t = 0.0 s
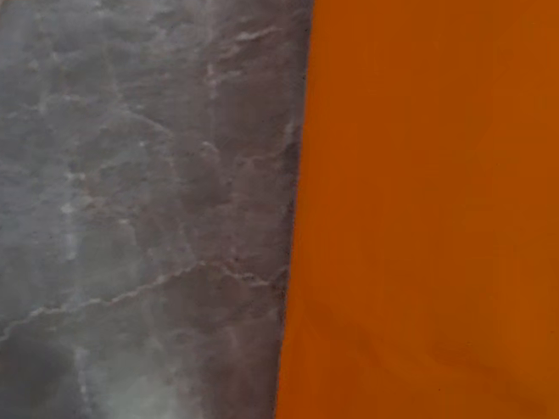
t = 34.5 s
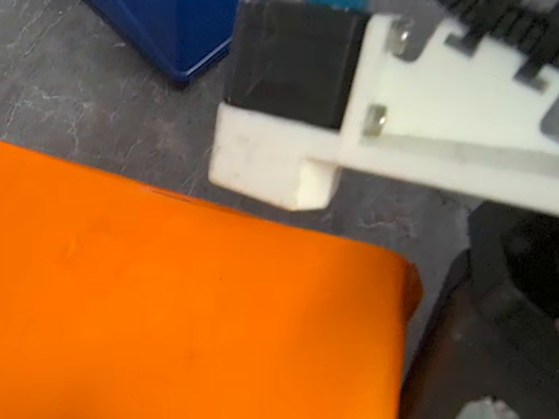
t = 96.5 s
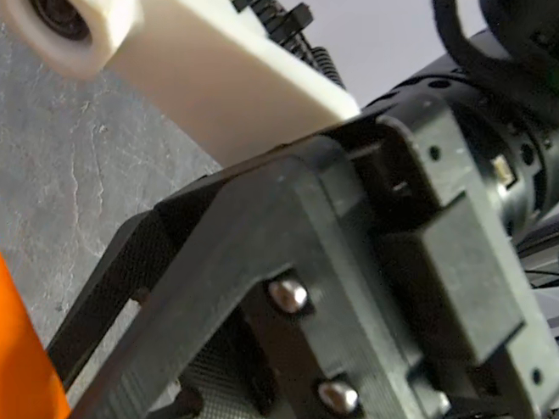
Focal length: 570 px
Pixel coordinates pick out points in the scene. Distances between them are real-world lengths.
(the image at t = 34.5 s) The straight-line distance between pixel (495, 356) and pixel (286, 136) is 63mm.
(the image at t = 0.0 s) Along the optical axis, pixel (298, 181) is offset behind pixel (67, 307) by 21mm.
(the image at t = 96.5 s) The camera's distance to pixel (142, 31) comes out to 128mm.
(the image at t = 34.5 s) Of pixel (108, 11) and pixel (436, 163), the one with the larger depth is pixel (108, 11).
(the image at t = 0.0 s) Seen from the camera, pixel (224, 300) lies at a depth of 117mm.
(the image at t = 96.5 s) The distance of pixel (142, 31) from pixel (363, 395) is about 85mm.
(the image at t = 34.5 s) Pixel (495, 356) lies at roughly 140mm from the camera.
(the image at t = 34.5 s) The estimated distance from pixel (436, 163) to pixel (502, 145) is 22mm.
